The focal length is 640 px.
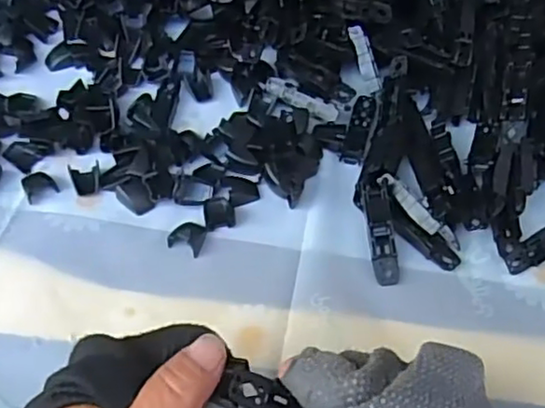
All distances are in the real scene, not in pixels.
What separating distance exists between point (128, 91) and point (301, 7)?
5.48 inches

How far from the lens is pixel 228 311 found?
14.44 inches

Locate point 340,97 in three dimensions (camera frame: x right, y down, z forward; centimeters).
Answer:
(4.7, -7.5, 45.0)

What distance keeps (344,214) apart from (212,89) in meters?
0.14

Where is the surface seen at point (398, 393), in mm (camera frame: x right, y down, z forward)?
(45, 68, 231)

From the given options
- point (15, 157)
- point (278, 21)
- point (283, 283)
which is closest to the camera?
point (283, 283)

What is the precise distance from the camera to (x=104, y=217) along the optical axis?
0.40 meters

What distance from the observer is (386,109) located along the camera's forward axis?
1.473ft

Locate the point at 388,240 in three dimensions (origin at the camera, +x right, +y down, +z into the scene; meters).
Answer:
(0.070, 0.022, 0.386)

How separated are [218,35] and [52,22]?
5.13 inches

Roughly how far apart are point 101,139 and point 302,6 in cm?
17.3

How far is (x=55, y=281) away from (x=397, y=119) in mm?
239

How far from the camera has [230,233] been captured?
1.311 ft

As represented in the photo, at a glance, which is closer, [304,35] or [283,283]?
[283,283]

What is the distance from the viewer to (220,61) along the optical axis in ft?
1.59

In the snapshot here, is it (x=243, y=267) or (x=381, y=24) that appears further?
(x=381, y=24)

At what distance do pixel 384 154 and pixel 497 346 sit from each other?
136 mm

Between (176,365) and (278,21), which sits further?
(278,21)

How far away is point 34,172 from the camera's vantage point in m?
0.41

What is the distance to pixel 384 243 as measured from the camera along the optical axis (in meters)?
0.39

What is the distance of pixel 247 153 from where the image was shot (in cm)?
42.2

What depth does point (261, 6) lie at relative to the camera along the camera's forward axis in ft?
1.56

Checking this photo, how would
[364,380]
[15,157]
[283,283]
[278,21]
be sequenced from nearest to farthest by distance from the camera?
[364,380] → [283,283] → [15,157] → [278,21]
